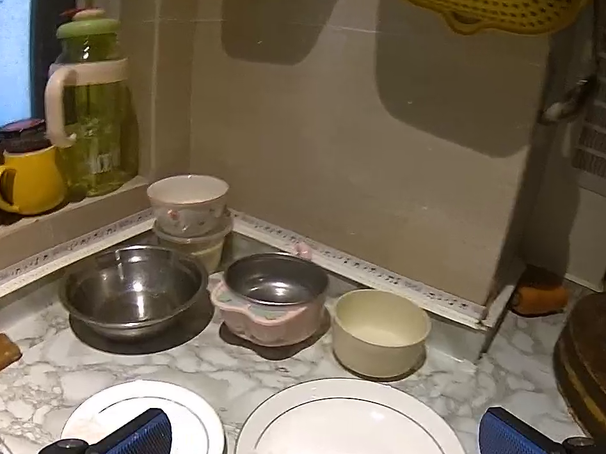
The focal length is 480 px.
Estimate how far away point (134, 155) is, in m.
0.640
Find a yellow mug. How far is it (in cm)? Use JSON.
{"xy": [27, 184], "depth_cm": 48.3}
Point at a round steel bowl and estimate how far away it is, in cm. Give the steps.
Location: (276, 279)
Opposite edges: (225, 274), (328, 285)
Apparent size = √((328 − 225)² + (285 − 274)²) = 104 px
True size ≈ 12.0 cm
Depth = focal length × true size ÷ apparent size = 480 × 12.0 ÷ 104 = 55.4 cm
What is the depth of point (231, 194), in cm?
68.2
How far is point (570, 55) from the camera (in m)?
0.470
